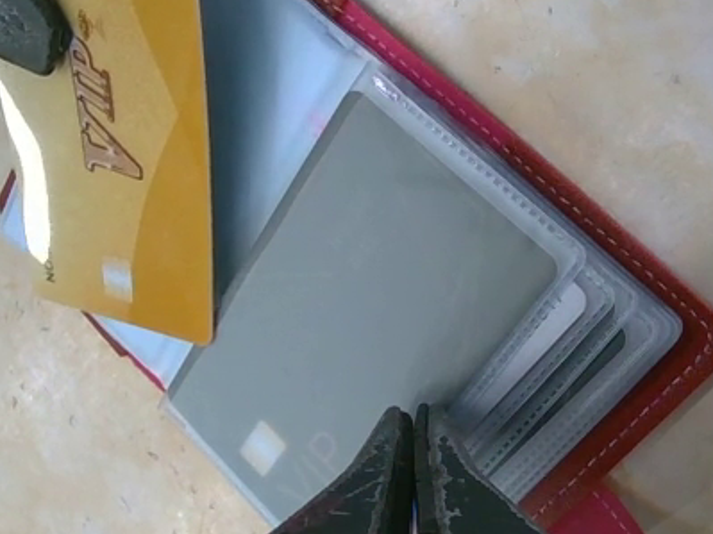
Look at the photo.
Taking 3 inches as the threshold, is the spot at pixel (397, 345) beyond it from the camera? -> Yes
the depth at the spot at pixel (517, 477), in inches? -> 5.7 inches
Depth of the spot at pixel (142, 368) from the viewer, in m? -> 0.199 meters
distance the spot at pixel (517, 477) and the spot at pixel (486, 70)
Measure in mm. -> 80 millimeters
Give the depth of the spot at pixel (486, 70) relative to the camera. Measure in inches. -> 6.0 inches
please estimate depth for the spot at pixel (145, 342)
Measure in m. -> 0.192 meters
